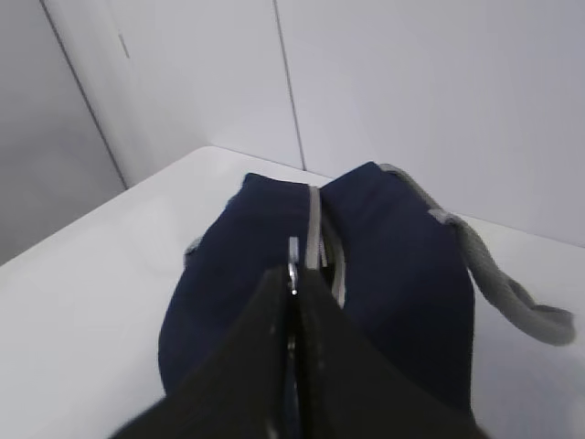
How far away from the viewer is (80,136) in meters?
1.111

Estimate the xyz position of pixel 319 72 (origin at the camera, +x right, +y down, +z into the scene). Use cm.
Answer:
(3.3, -16.9, 58.7)

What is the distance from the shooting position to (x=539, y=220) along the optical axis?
0.506m

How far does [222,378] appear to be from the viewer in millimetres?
71

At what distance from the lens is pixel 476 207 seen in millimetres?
549

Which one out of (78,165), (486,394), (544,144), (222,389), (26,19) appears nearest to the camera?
(222,389)

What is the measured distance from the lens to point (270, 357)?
7.8 centimetres

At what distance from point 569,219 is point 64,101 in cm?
103.4

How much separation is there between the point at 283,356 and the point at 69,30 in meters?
1.049

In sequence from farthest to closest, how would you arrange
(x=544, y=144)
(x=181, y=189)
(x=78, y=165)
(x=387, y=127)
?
(x=78, y=165)
(x=181, y=189)
(x=387, y=127)
(x=544, y=144)

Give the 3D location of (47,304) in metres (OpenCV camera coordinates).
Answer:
(-0.306, 0.126, 0.560)

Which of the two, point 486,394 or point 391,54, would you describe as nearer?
point 486,394

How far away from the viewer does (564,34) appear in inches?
15.36

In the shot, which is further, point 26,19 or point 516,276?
point 26,19

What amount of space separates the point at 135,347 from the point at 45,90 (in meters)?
0.768

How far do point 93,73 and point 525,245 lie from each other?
912mm

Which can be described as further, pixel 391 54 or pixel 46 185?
pixel 46 185

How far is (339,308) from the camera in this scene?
9.5 cm

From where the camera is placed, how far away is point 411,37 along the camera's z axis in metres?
0.480

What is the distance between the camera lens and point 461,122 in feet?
1.636

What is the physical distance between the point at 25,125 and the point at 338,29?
80.0 centimetres

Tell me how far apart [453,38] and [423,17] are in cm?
3.8

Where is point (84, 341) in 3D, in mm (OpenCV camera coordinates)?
(-231, 153, 497)
